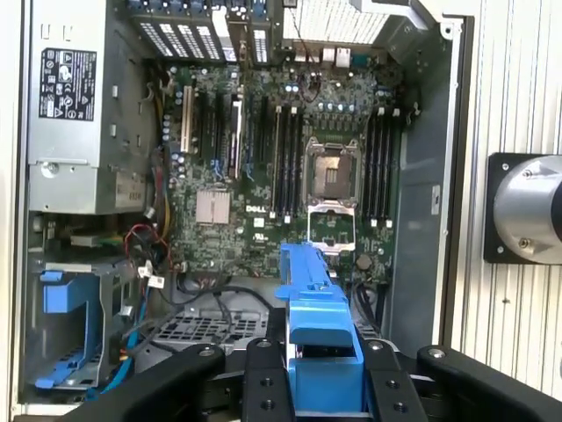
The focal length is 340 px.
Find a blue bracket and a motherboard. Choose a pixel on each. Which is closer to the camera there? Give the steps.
Blue bracket: at (327, 382), depth ≈ 9.5 cm
Motherboard: at (284, 151), depth ≈ 46.2 cm
Compare the depths: 9.5 < 46.2
Closer to the camera: blue bracket
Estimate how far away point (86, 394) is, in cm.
33.3
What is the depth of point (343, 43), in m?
0.424
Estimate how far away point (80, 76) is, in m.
0.314
